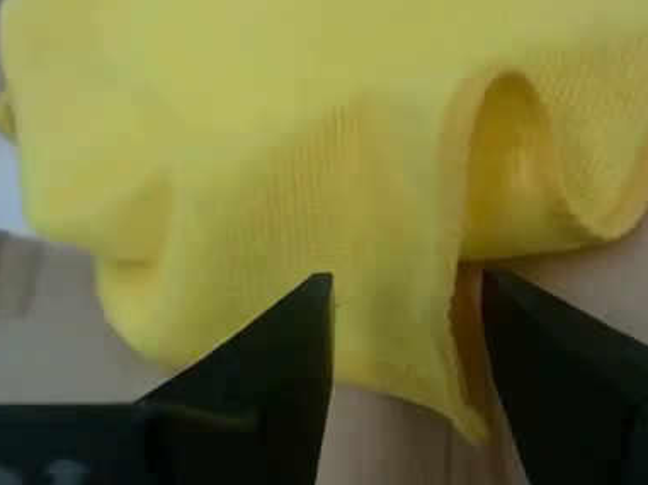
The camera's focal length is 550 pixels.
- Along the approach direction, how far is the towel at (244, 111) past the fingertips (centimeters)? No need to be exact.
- About 7 centimeters
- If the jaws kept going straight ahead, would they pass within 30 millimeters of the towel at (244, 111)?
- No
